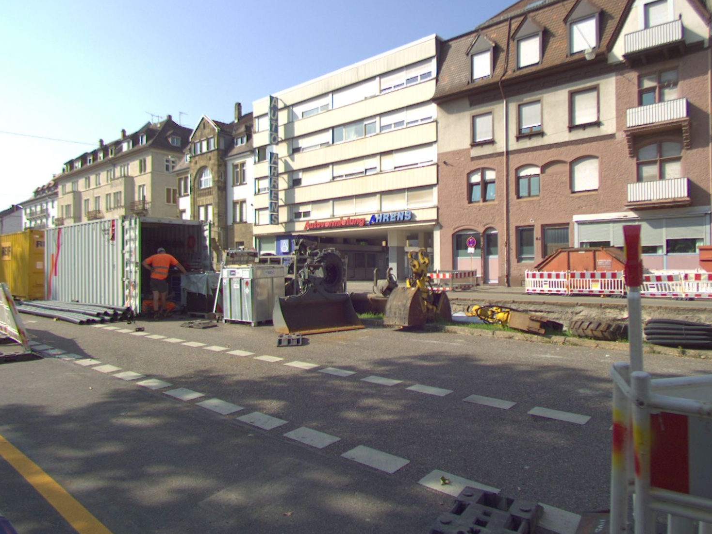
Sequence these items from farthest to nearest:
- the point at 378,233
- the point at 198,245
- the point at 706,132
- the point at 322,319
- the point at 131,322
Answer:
the point at 378,233, the point at 706,132, the point at 198,245, the point at 131,322, the point at 322,319

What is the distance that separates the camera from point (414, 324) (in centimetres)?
910

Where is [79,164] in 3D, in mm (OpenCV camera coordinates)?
(-42310, -15246, 73961)

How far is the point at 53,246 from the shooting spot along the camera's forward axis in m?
16.0

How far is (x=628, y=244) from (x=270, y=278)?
68.0 ft

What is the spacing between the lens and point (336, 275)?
12.0 m

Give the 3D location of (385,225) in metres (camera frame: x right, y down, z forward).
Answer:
(2.07, -2.88, 34.58)

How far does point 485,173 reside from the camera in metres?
29.5

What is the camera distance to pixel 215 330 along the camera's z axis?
10668mm

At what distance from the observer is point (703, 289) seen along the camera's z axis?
804 inches

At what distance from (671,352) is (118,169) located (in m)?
68.7

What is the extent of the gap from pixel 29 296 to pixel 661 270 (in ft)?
84.6

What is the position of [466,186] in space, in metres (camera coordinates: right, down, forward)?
(6.96, -4.94, 30.27)

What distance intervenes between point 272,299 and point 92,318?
184 inches

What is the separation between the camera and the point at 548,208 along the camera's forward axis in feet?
88.4

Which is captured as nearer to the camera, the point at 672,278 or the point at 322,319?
the point at 322,319

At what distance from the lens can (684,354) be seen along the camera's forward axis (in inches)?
260

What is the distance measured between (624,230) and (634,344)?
2001 cm

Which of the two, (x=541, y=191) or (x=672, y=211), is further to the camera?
(x=541, y=191)

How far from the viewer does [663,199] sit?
22.7 meters

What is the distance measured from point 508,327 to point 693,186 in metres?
19.6

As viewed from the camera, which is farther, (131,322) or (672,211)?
(672,211)

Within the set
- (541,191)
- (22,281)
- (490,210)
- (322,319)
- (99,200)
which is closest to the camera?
(322,319)
